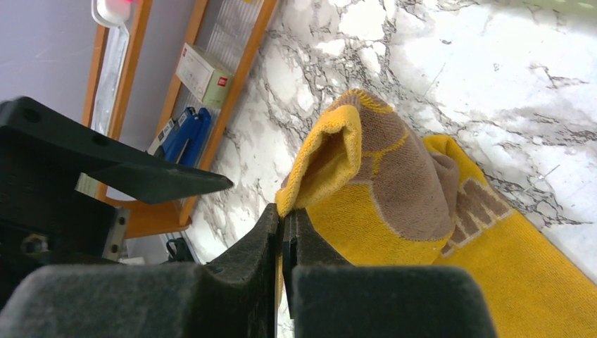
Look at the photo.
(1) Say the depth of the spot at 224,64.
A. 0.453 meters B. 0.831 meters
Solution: A
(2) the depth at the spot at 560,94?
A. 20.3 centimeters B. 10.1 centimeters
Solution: A
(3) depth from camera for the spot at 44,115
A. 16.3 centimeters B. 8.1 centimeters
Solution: A
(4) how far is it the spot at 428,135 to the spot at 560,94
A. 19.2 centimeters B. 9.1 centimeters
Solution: B
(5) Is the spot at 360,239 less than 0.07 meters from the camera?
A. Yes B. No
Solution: B
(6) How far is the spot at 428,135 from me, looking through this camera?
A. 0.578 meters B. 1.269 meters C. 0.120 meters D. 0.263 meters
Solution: D
